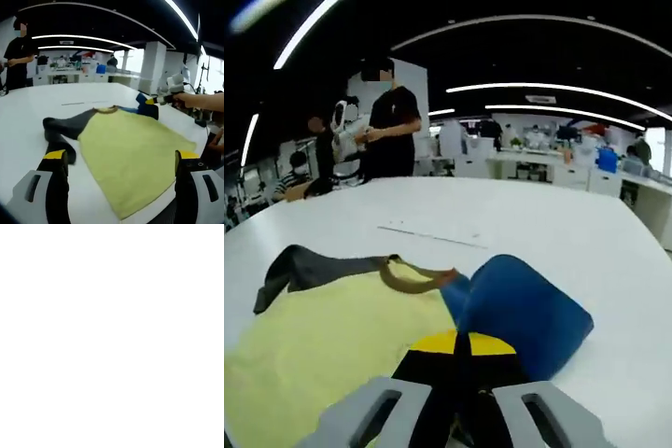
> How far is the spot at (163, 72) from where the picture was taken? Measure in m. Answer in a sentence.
In this image, the depth of the spot at (163, 72) is roughly 4.46 m.
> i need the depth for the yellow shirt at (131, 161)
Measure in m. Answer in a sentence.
Along the camera's viewing axis, the yellow shirt at (131, 161) is 0.23 m out.
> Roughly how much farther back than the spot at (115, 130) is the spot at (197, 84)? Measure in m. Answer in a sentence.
Depth-wise, the spot at (197, 84) exceeds the spot at (115, 130) by 2.73 m.
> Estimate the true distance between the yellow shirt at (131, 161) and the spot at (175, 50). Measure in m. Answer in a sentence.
The distance from the yellow shirt at (131, 161) to the spot at (175, 50) is 5.69 m.
